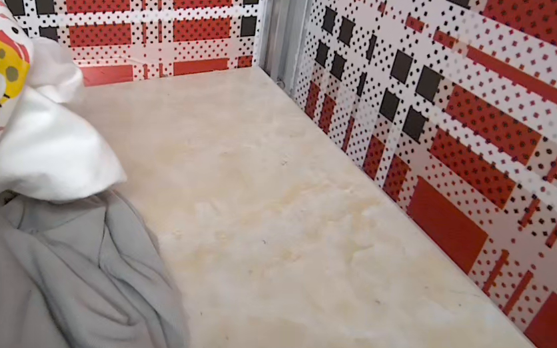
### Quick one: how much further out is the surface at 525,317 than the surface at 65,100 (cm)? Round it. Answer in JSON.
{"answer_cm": 13}

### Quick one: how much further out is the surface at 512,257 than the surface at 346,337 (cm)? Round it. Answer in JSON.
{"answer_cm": 9}

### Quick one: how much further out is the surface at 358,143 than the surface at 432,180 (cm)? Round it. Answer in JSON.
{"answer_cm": 7}

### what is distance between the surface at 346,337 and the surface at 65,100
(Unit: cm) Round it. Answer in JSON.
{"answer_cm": 19}

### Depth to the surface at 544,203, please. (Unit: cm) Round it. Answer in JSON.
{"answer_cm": 32}

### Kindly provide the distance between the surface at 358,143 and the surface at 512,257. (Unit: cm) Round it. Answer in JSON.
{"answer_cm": 16}

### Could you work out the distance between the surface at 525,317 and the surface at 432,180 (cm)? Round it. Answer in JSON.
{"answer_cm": 10}

